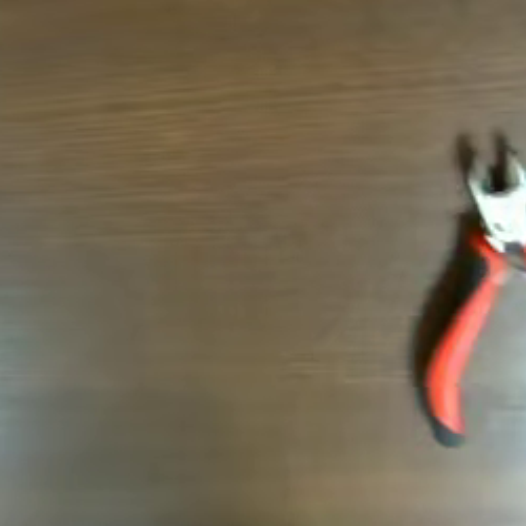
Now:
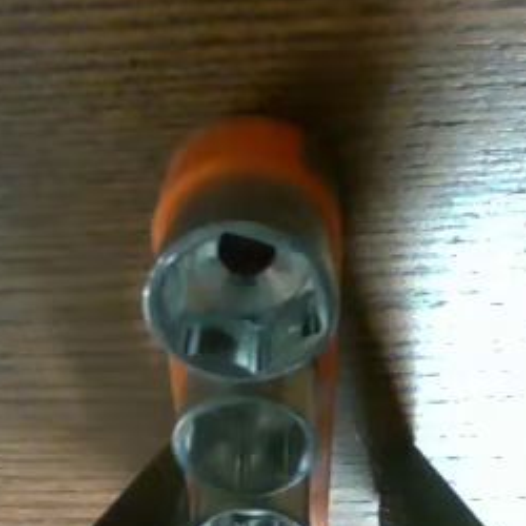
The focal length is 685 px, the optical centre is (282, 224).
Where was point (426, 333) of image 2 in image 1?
out of view
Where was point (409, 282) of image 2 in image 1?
out of view
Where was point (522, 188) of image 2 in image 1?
out of view
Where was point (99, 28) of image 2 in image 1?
out of view
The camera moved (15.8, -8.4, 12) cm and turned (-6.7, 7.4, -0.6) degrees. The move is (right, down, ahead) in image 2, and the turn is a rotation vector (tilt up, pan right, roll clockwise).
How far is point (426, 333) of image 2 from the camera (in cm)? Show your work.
Same point in image 1: out of view, so can't triangulate
Depth by eye ≈ 8.4 cm
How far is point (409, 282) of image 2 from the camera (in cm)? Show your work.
Same point in image 1: out of view, so can't triangulate
Depth by eye ≈ 8.0 cm
